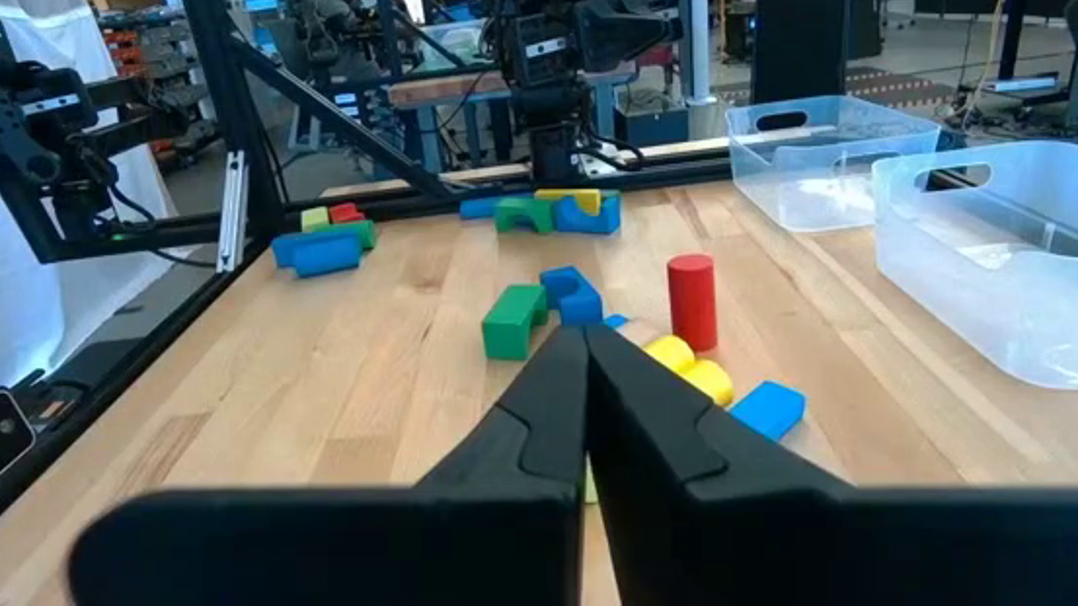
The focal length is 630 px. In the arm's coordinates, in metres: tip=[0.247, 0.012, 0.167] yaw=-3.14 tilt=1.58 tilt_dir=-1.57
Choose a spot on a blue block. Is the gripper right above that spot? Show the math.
Blue block: pixel (769, 410)
Where the gripper would land: below the picture
Offset right in the picture ≈ 0.107 m
Offset up in the picture ≈ 0.192 m
Picture right, in the arm's axes = (cos(yaw), sin(yaw)) = (cos(-3.14), sin(-3.14)) = (-1.000, -0.002)
Picture up, in the arm's axes = (-sin(yaw), cos(yaw)) = (0.002, -1.000)
Move = offset right * picture right + offset up * picture up = 0.107 * (-1.000, -0.002) + 0.192 * (0.002, -1.000) = (-0.107, -0.192) m
Goal = tip + move = (0.247, 0.012) + (-0.107, -0.192) = (0.140, -0.180) m
Distance to move = sqrt((-0.107)^2 + (-0.192)^2) = 0.220 m
Lined up (within 0.02 m)? 0.220 >= 0.02, so no
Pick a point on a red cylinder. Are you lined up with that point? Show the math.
Red cylinder: pixel (691, 267)
Where the gripper would land: below the picture
Offset right in the picture ≈ 0.088 m
Offset up in the picture ≈ 0.277 m
Picture right, in the arm's axes = (cos(yaw), sin(yaw)) = (cos(-3.14), sin(-3.14)) = (-1.000, -0.002)
Picture up, in the arm's axes = (-sin(yaw), cos(yaw)) = (0.002, -1.000)
Move = offset right * picture right + offset up * picture up = 0.088 * (-1.000, -0.002) + 0.277 * (0.002, -1.000) = (-0.087, -0.277) m
Goal = tip + move = (0.247, 0.012) + (-0.087, -0.277) = (0.160, -0.265) m
Distance to move = sqrt((-0.087)^2 + (-0.277)^2) = 0.290 m
Lined up (within 0.02 m)? 0.290 >= 0.02, so no
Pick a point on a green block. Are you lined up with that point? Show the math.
Green block: pixel (521, 310)
Where the gripper would land: below the picture
Offset right in the picture ≈ -0.023 m
Offset up in the picture ≈ 0.310 m
Picture right, in the arm's axes = (cos(yaw), sin(yaw)) = (cos(-3.14), sin(-3.14)) = (-1.000, -0.002)
Picture up, in the arm's axes = (-sin(yaw), cos(yaw)) = (0.002, -1.000)
Move = offset right * picture right + offset up * picture up = -0.023 * (-1.000, -0.002) + 0.310 * (0.002, -1.000) = (0.024, -0.310) m
Goal = tip + move = (0.247, 0.012) + (0.024, -0.310) = (0.271, -0.298) m
Distance to move = sqrt(0.024^2 + (-0.310)^2) = 0.311 m
Lined up (within 0.02 m)? 0.311 >= 0.02, so no
